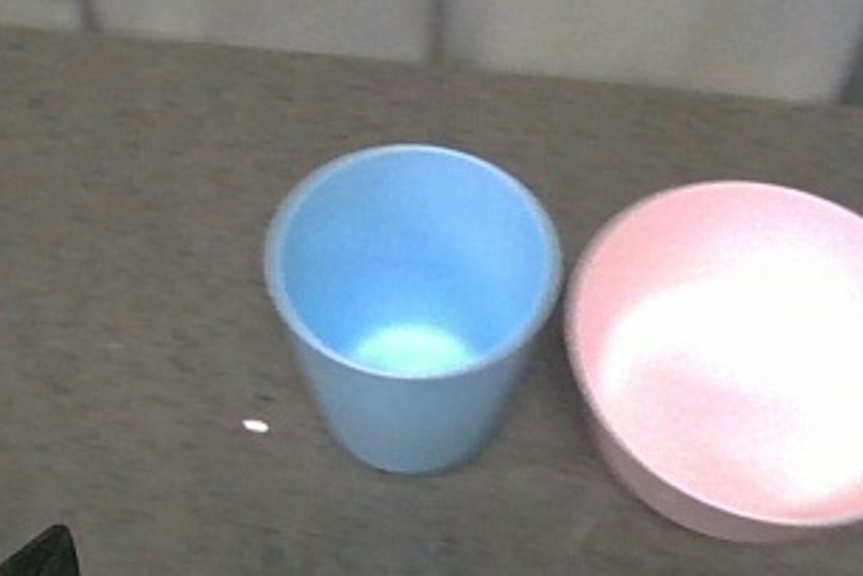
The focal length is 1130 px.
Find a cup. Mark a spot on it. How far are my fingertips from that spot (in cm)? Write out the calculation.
Where the fingertips would meet: at (512, 557), depth: about 10.0 cm
Cup: at (413, 261), depth: about 35.1 cm
Ahead = object depth - fingertip depth = 35.1 - 10.0 = 25.1 cm
Right of the fingertips: about -1.1 cm
Down from the fingertips: about -3.6 cm
Total distance = sqrt(ahead^2 + right^2 + down^2) = sqrt(25.1^2 + (-1.1)^2 + (-3.6)^2) = 25.4 cm
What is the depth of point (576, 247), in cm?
40.9
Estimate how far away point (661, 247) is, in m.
0.371
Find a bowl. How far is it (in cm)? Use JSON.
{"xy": [771, 354], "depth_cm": 38.1}
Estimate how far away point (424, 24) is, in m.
0.447
